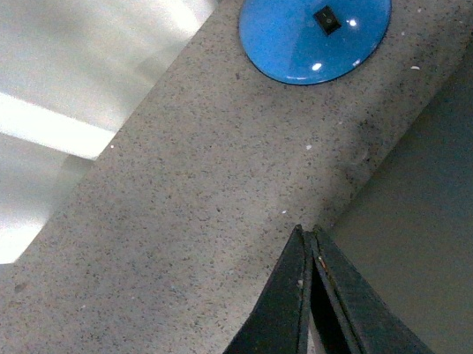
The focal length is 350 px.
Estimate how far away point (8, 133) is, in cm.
28.9
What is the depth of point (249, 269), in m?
0.288
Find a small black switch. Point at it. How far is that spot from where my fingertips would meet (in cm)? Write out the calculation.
Where the fingertips would meet: at (301, 238), depth: about 10.2 cm
Small black switch: at (325, 15), depth: about 28.4 cm
Ahead = object depth - fingertip depth = 28.4 - 10.2 = 18.2 cm
Right of the fingertips: about 3.5 cm
Down from the fingertips: about -14.2 cm
Straight-line distance = sqrt(ahead^2 + right^2 + down^2) = sqrt(18.2^2 + 3.5^2 + (-14.2)^2) = 23.3 cm
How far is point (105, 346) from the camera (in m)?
0.313
